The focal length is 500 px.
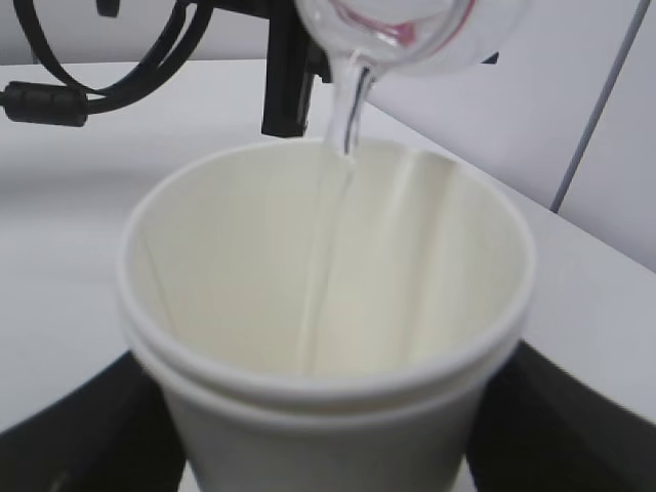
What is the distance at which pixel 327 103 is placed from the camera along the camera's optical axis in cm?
56.2

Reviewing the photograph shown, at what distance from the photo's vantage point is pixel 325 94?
1.917ft

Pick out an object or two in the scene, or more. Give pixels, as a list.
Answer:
- cup (328, 338)

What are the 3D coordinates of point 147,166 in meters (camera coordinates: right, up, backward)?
(-0.141, 0.047, -0.389)

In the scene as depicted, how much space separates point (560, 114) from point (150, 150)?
32.5cm

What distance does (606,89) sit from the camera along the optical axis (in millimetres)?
355

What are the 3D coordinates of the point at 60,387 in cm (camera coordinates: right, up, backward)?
(-11.2, -6.7, -21.1)

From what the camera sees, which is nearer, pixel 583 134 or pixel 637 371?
pixel 637 371

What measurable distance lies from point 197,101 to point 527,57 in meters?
0.316

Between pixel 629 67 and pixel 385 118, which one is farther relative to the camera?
pixel 385 118

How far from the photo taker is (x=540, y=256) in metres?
0.340

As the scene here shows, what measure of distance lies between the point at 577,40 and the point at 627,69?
4.4 cm

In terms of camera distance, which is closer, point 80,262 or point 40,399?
point 40,399

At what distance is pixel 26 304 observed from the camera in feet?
0.824

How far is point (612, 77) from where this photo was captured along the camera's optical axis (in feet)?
1.148

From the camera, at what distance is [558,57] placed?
381 millimetres

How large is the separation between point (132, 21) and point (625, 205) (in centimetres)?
54.8

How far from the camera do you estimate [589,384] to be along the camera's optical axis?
247 mm
